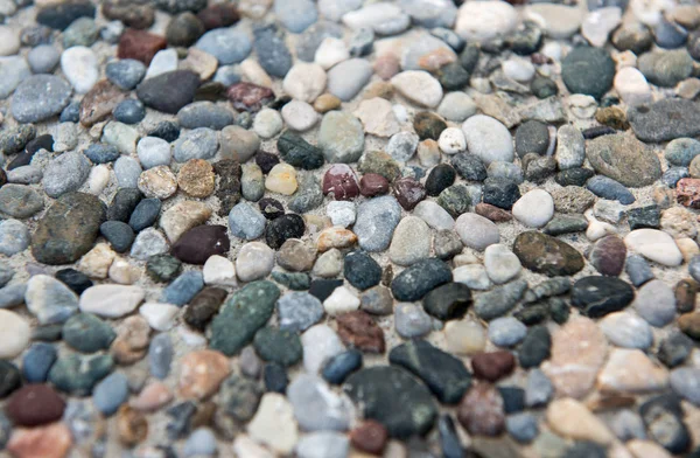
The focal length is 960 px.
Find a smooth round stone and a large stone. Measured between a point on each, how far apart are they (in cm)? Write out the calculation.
Smooth round stone: at (40, 98), depth ≈ 47.0 cm
Large stone: at (624, 160), depth ≈ 43.9 cm
Gap across the image ≈ 28.0 cm
Depth gap = 47.0 - 43.9 = 3.1 cm
Distance = √(gap across the image² + depth gap²) = √(28.0² + 3.1²) = 28.2 cm
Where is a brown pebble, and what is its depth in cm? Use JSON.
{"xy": [34, 406], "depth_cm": 35.3}
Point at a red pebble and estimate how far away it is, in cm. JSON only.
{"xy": [140, 46], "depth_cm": 49.0}
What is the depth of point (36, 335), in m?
0.377
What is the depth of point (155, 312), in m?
0.385
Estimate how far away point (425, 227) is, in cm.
41.7
